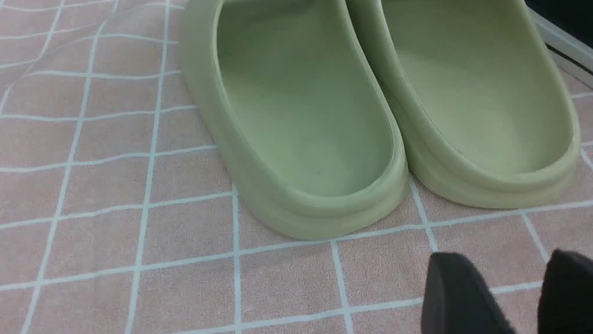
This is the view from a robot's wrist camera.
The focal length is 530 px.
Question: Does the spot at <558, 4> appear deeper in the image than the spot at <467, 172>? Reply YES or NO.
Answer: YES

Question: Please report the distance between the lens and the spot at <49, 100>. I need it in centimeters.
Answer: 35 centimeters

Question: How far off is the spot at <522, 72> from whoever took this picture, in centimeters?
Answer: 30 centimeters

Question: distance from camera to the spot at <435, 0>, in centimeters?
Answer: 38 centimeters

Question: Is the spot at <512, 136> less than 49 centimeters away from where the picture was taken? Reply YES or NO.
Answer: YES

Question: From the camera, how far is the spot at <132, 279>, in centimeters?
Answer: 26 centimeters

